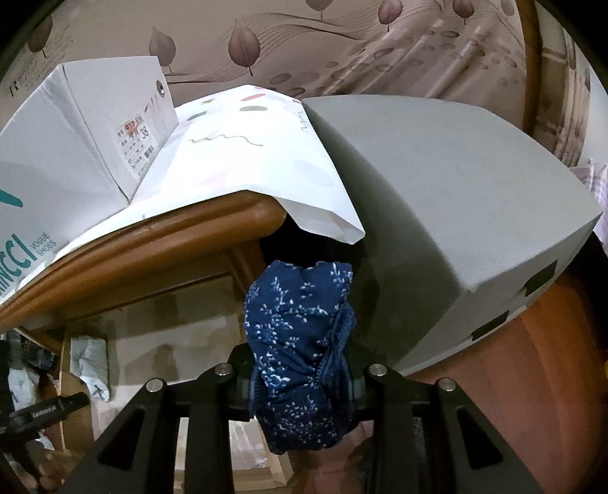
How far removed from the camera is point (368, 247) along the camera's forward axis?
21.9 cm

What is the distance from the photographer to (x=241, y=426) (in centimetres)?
22.0

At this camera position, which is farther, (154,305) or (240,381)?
(154,305)

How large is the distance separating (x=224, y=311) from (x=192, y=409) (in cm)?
27.4

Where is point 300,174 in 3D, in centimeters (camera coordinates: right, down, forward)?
(0.0, -5.5, 13.9)

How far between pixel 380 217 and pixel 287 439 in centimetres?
16.1

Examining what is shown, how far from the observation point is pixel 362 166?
0.179 metres

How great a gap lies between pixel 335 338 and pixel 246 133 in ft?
0.509

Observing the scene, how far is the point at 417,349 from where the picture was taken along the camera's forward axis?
17.4 centimetres

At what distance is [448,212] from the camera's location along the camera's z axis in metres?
0.127

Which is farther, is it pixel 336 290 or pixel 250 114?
pixel 250 114

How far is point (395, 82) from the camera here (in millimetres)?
332

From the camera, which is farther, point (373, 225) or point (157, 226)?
point (373, 225)

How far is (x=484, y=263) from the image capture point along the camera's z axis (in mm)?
101

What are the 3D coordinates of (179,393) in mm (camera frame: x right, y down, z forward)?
(-45, 49, 69)

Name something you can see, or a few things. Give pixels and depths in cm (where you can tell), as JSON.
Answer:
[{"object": "grey padded block", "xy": [456, 212], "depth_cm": 12.6}, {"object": "dark blue floral underwear", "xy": [300, 342], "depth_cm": 8.0}, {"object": "white shoe box", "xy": [76, 144]}, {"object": "white patterned sheet", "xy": [243, 151], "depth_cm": 13.3}]

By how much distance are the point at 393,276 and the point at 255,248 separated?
11.0 centimetres

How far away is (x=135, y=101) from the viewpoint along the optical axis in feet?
0.418
